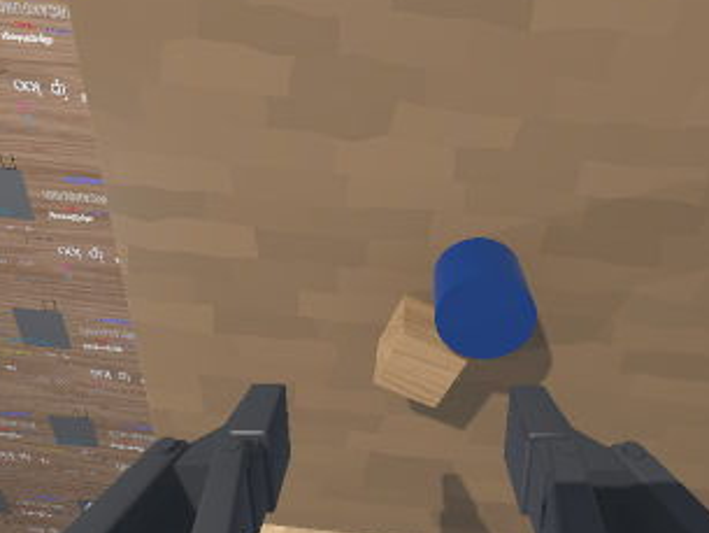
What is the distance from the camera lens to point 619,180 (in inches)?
8.13

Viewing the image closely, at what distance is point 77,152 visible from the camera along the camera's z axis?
0.958 m

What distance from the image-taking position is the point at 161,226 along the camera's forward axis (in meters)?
0.249

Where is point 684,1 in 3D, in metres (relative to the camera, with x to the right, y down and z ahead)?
(0.126, -0.100, 0.170)

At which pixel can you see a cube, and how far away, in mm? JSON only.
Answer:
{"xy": [414, 354], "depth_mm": 226}

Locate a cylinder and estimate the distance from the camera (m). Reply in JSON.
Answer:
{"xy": [482, 299], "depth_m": 0.204}

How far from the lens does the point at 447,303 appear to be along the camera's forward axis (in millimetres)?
207

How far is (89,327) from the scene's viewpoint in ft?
3.855

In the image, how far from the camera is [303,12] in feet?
0.626

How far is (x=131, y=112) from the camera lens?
0.221 meters

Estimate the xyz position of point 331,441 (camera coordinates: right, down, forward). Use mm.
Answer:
(-13, 109, 310)

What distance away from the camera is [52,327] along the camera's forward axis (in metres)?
1.189
